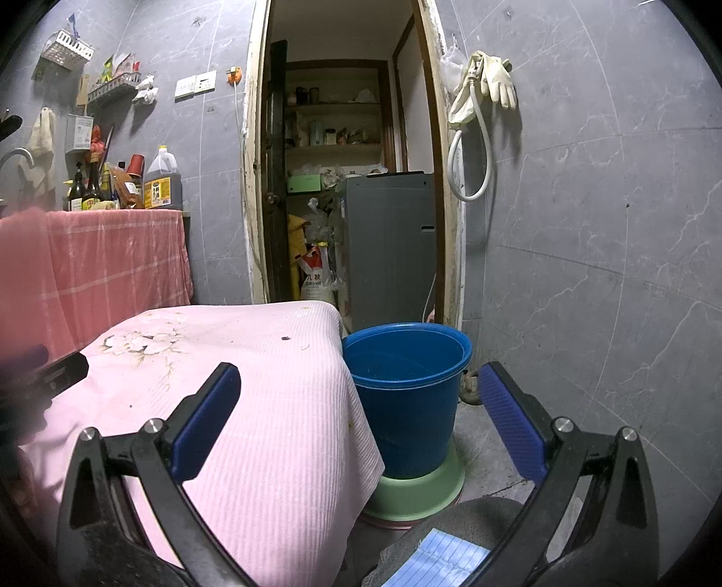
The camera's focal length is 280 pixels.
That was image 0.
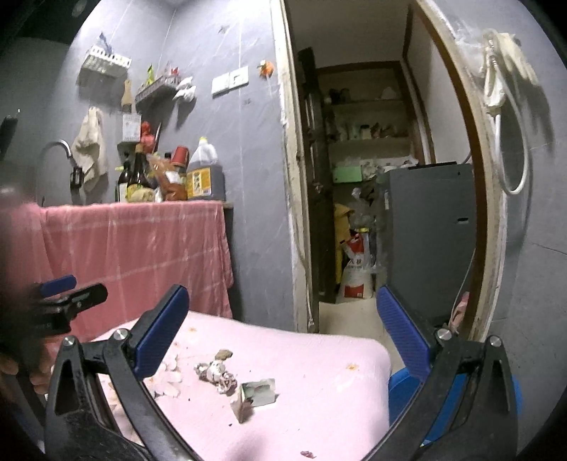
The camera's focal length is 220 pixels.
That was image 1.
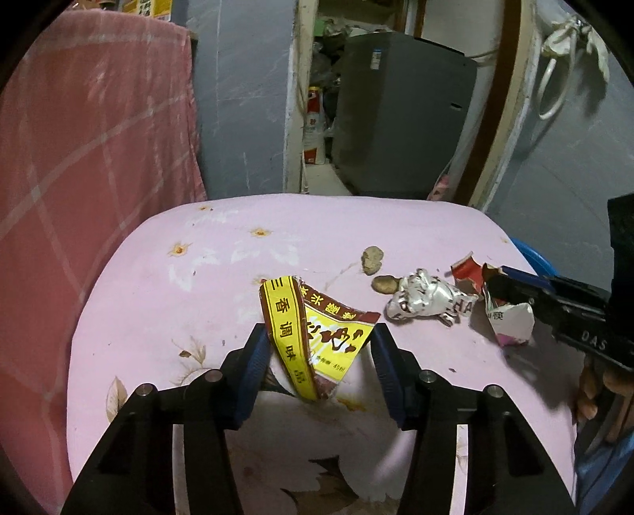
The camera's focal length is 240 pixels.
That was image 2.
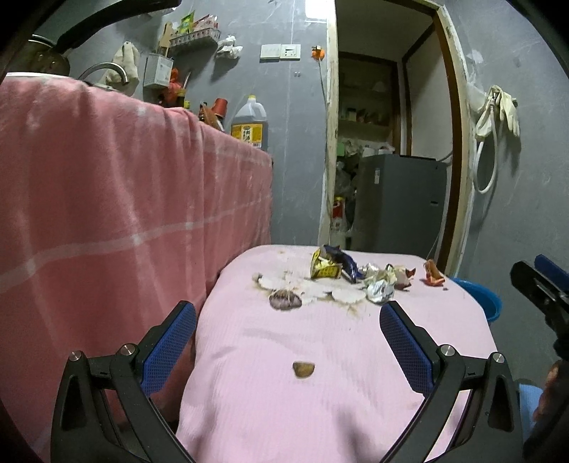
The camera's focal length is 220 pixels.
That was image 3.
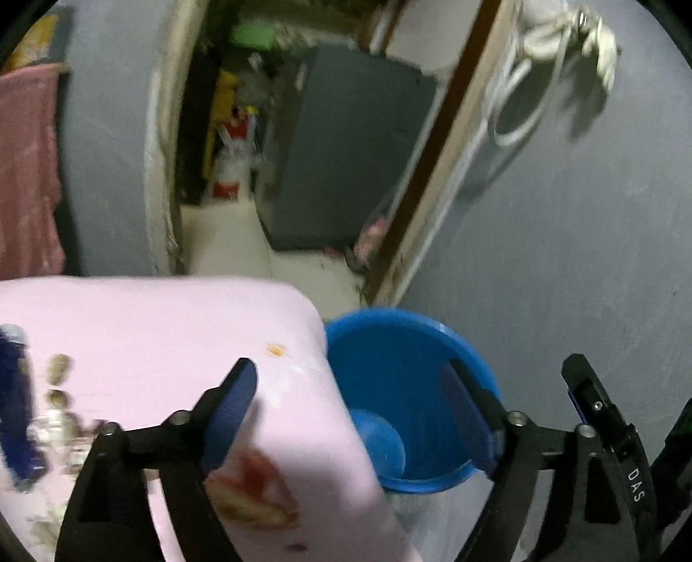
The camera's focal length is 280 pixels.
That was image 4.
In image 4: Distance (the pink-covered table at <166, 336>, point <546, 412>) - 78.0 cm
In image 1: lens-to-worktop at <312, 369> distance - 23.1 cm
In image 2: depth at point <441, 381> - 7.1 cm
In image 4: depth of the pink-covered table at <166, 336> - 17.4 cm
